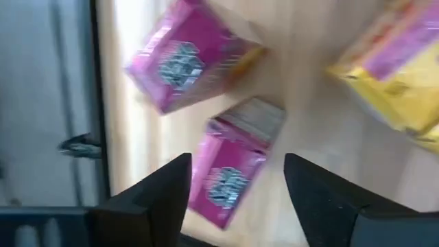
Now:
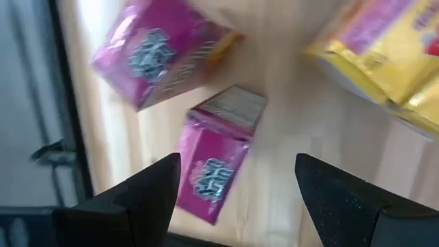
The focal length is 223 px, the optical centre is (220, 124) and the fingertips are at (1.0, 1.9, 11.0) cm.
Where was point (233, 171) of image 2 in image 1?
[247, 181]
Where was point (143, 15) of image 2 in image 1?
[177, 29]
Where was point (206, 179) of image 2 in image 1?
[220, 186]
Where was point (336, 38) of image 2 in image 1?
[359, 64]
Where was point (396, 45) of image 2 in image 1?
[419, 76]
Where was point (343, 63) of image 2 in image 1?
[364, 88]
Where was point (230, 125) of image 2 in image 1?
[248, 136]
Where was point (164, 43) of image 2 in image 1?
[193, 56]
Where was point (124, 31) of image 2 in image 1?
[158, 41]
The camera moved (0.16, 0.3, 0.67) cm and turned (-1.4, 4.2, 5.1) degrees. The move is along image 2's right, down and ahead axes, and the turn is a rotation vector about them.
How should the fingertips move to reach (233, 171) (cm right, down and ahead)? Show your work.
In image 1: (247, 181)
Lens distortion: small
Corrected for the turn = (247, 181) rotated by (1.4, -4.2, -5.1) degrees = (235, 173)
Parallax in x = 235 - 233 = 2 px, too small to triangulate
Depth ~ 13.4 cm
Right of the camera = (x - centre x) * depth / focal length = (233 - 220) * 13.4 / 223 = 0.8 cm
Down from the camera = (y - centre y) * depth / focal length = (171 - 124) * 13.4 / 223 = 2.8 cm
From the fingertips = (right, down, depth) - fingertips = (0.8, 2.8, 13.4) - (1.0, 1.9, 11.0) = (-0.2, 0.9, 2.4) cm
If I closed now, would that point be between the fingertips? no
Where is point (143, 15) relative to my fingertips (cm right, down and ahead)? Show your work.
In image 1: (177, 29)
Lens distortion: small
Corrected for the turn = (177, 29) rotated by (1.4, -4.2, -5.1) degrees = (150, 26)
Parallax in y = 26 - 15 = 11 px
Pixels from centre = 26 - 124 = -98 px
Depth = (focal length * move down - pixels from centre * move ahead) / parallax = (223 * 0.3 - (-98) * 0.67) / 11 = (66.9 - (-65.66)) / 11 = 132.56 / 11 = 12.1 cm
Right of the camera = (x - centre x) * depth / focal length = (143 - 220) * 12.1 / 223 = -4.2 cm
Down from the camera = (y - centre y) * depth / focal length = (15 - 124) * 12.1 / 223 = -5.9 cm
From the fingertips = (right, down, depth) - fingertips = (-4.2, -5.9, 12.1) - (1.0, 1.9, 11.0) = (-5.2, -7.8, 1.1) cm
If I closed now, would that point be between the fingertips? no
